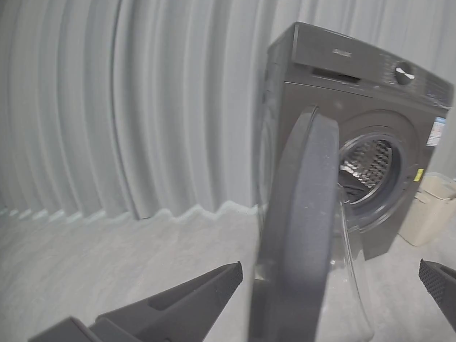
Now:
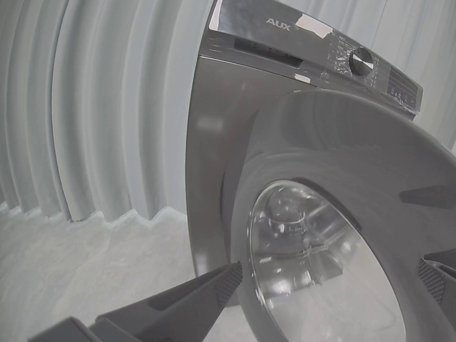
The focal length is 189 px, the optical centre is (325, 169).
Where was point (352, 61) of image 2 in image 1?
[396, 74]
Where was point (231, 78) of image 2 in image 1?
[310, 97]
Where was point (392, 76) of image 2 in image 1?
[428, 80]
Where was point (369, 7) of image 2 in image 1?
[397, 6]
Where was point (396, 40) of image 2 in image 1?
[425, 34]
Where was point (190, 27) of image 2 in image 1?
[241, 42]
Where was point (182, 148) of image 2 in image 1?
[243, 149]
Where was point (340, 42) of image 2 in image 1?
[386, 60]
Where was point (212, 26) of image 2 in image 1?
[294, 59]
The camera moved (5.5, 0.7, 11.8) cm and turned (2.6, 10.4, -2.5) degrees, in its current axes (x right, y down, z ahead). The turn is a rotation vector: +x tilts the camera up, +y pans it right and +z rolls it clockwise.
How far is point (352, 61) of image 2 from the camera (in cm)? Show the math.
Match in image 1: (396, 74)
Lens distortion: too large to triangulate
Estimated depth ≈ 34.9 cm
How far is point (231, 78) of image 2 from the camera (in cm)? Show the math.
Match in image 1: (310, 97)
Lens distortion: too large to triangulate
Estimated depth ≈ 26.8 cm
